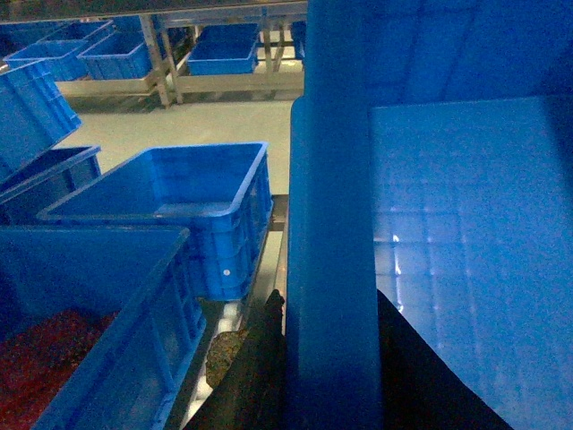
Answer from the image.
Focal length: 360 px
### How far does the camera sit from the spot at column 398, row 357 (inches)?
2.7 in

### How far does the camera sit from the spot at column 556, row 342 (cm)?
21.6 cm

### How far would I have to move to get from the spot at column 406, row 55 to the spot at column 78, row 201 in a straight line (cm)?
63.7 cm

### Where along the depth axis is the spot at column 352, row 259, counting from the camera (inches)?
3.1 in

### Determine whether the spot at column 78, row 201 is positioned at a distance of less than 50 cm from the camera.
No

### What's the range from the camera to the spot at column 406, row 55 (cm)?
24.0 cm

